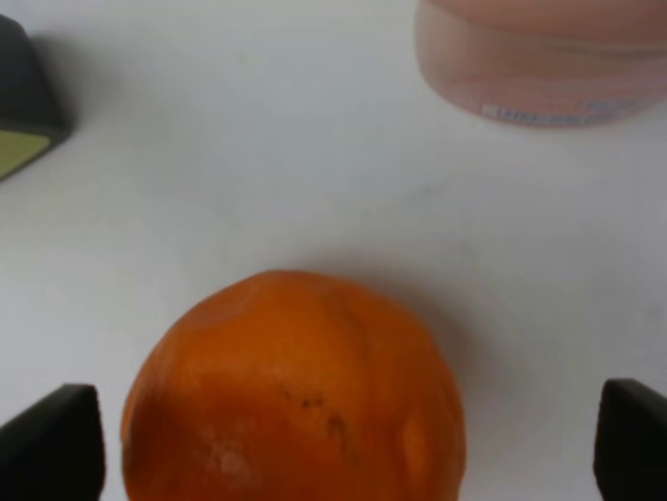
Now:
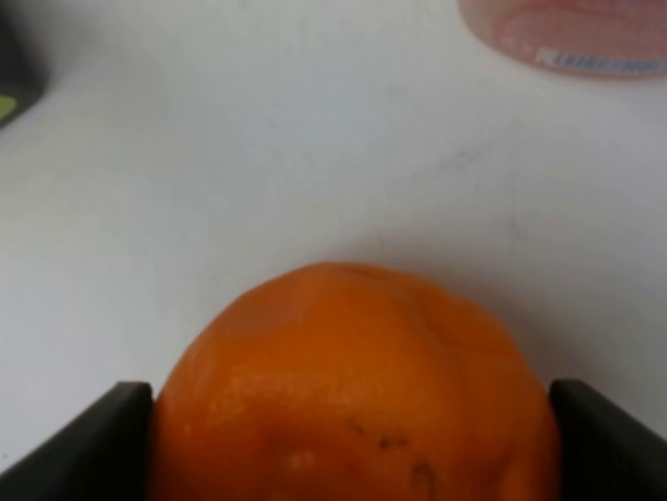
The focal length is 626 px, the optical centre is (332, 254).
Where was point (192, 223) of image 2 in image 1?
[199, 245]
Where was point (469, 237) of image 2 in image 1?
[438, 258]
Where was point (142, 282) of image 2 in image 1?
[154, 296]
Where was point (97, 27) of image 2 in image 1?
[120, 77]
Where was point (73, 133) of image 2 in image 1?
[97, 166]
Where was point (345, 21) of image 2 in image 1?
[332, 75]
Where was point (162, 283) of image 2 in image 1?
[171, 297]
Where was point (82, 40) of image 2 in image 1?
[107, 87]
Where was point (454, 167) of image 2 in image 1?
[425, 199]
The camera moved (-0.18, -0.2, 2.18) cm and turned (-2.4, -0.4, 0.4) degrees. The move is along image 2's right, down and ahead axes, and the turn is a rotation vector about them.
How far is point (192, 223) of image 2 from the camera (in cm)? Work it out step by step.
In image 1: (199, 245)
Lens distortion: small
Without the rotation = (199, 245) rotated by (2.4, 0.4, -0.4) degrees = (203, 220)
Disparity in x = 203 - 192 = 11 px
Pixels from centre = 203 - 332 = -129 px
Depth = (focal length · move right - pixels from centre · move ahead) / disparity = (626 · (-0.18) - (-129) · 2.18) / 11 = (-112.68 - (-281.22)) / 11 = 168.54 / 11 = 15.3 cm
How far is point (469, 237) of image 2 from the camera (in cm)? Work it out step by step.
In image 1: (438, 258)
Lens distortion: small
Without the rotation = (438, 258) rotated by (2.4, 0.4, -0.4) degrees = (443, 231)
Disparity in x = 443 - 469 = -26 px
Pixels from centre = 443 - 332 = 111 px
Depth = (focal length · move right - pixels from centre · move ahead) / disparity = (626 · (-0.18) - 111 · 2.18) / (-26) = (-112.68 - 241.98) / (-26) = -354.66 / (-26) = 13.6 cm
